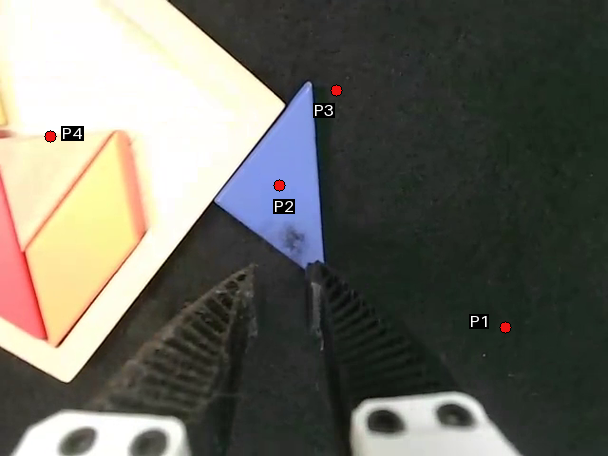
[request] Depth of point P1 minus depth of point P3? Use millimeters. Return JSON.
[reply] {"result_mm": 32}
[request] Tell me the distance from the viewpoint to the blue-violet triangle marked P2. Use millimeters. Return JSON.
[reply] {"result_mm": 143}
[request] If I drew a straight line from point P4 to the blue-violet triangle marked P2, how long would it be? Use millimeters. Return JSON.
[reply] {"result_mm": 74}
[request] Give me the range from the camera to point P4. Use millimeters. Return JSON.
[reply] {"result_mm": 137}
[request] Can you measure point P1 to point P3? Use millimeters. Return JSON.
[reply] {"result_mm": 117}
